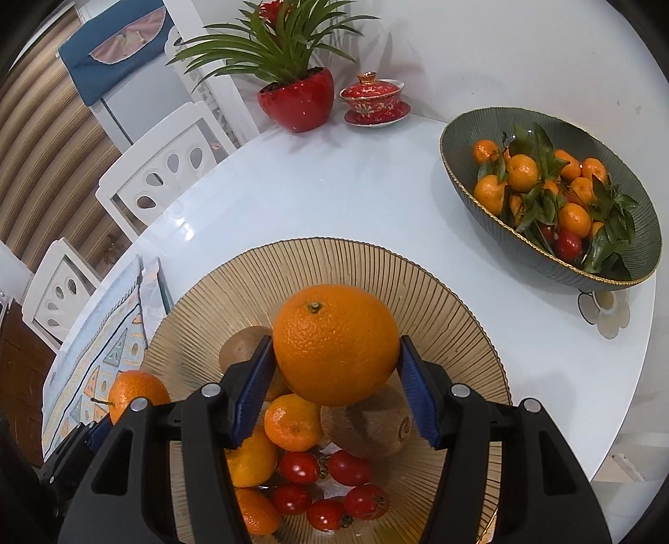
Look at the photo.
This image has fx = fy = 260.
distance point (225, 310) to point (188, 215) (centimetres) ... 31.2
sensor-to-point (462, 416) distance (centimetres) ... 6.1
farther item, point (423, 248) vs point (213, 396) ... point (423, 248)
camera-to-point (336, 393) distance (centimetres) ... 9.6
distance from camera to point (202, 324) (centimetres) ... 20.1
nearest to cam (point (188, 215)|point (225, 310)) ... point (225, 310)
